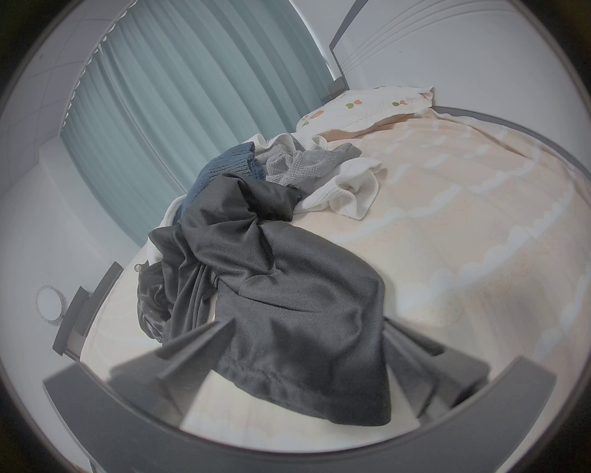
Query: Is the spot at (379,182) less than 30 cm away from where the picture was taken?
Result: yes
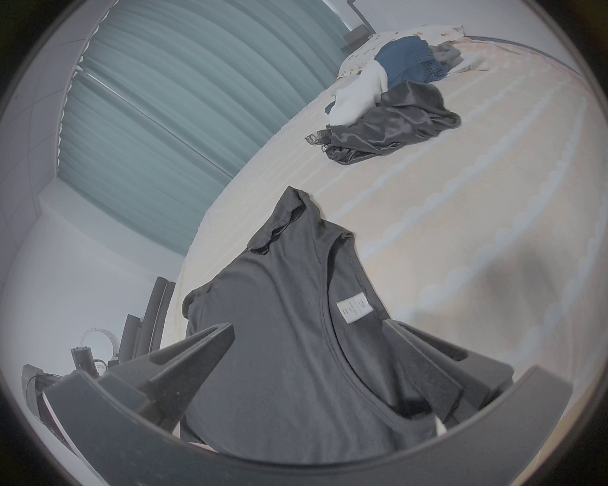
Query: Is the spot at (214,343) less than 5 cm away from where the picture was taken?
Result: no
